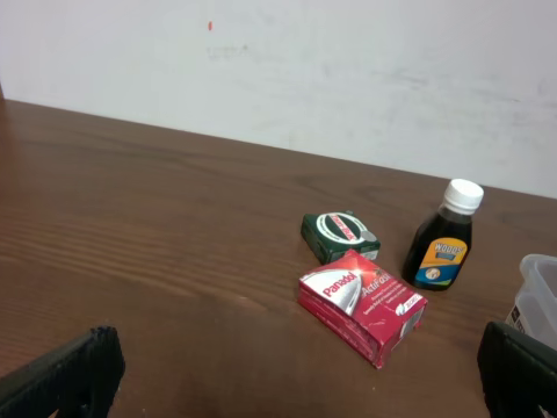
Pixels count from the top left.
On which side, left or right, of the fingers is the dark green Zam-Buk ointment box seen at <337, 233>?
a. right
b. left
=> a
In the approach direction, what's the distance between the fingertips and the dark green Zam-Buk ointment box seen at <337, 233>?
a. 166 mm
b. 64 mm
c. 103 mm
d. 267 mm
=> d
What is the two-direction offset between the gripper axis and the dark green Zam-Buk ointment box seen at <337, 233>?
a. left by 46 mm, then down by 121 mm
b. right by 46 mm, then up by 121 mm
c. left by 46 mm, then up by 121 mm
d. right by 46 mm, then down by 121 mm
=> d
